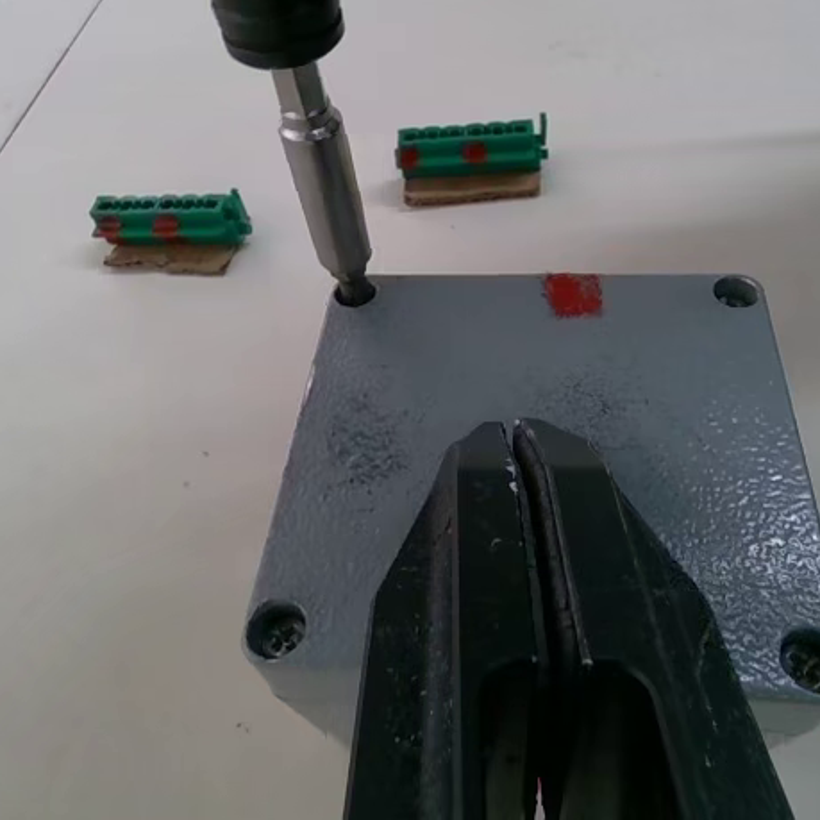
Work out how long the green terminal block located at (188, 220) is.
Approx. 45 millimeters
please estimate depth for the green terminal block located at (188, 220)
Approx. 202 millimeters
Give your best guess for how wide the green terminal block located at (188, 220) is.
Approx. 14 millimeters
